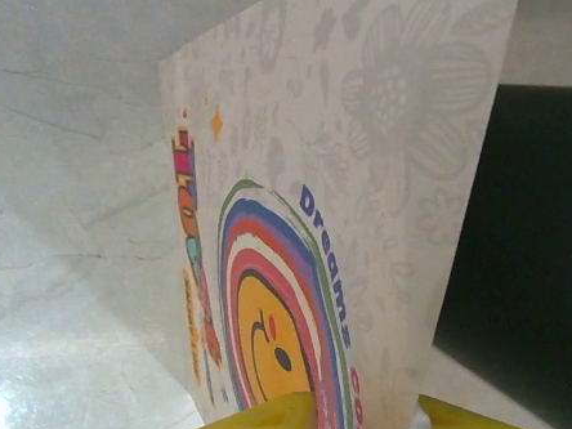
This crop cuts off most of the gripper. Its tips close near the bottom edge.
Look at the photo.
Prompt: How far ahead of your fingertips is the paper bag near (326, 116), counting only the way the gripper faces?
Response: around 0.9 inches

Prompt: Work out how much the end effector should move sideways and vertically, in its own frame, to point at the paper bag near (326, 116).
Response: 0.2 inches left; 2.0 inches up

